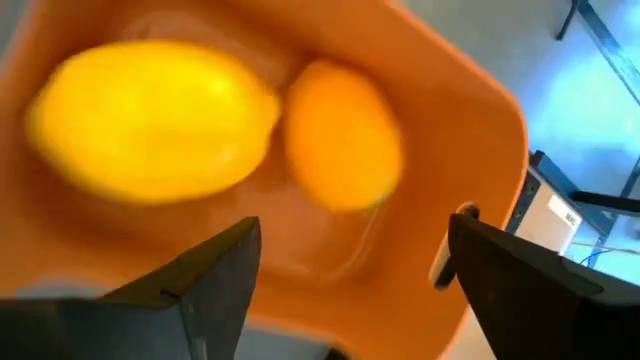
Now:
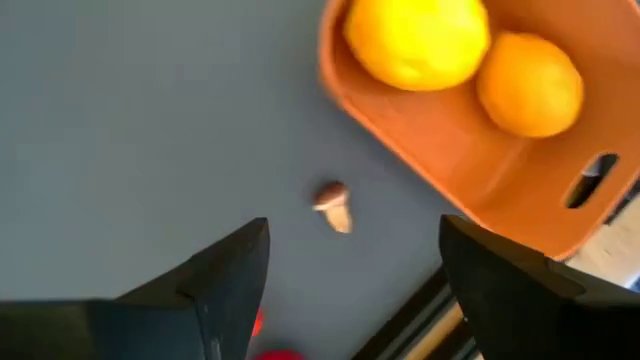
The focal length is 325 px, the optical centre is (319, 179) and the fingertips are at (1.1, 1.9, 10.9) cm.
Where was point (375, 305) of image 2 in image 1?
out of view
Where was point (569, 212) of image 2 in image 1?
[438, 293]
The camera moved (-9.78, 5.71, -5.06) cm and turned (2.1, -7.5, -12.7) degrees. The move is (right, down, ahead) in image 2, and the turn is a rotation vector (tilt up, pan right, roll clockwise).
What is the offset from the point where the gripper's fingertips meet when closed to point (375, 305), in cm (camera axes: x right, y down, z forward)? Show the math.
Match in image 1: out of view, so can't triangulate
Estimated depth: about 25.9 cm
Right of the camera = (x - centre x) * depth / focal length = (375 - 319) * 25.9 / 325 = 4.5 cm
Down from the camera = (y - centre y) * depth / focal length = (305 - 179) * 25.9 / 325 = 10.0 cm
Offset = (right, down, depth) - fingertips = (4.5, 10.0, 25.9) - (1.1, 1.9, 10.9) = (3.4, 8.1, 15.0) cm
Between the fingers? no
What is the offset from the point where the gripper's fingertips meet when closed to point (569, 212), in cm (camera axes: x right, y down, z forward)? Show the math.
Match in image 1: (438, 293)
Lens distortion: small
Without the rotation = (438, 293) rotated by (-2.1, 7.5, 12.7) degrees = (459, 343)
Disparity in y = 343 - 212 = 131 px
Pixels from centre = 343 - 179 = 164 px
Depth = (focal length * move down - pixels from centre * move ahead) / disparity = (325 * 5.71 - 164 * (-5.06)) / 131 = (1855.75 - (-829.84)) / 131 = 2685.59 / 131 = 20.5 cm
Right of the camera: about 16.0 cm
Down from the camera: about 2.1 cm
Offset = (right, down, depth) - fingertips = (16.0, 2.1, 20.5) - (1.1, 1.9, 10.9) = (14.9, 0.2, 9.6) cm
Between the fingers? no
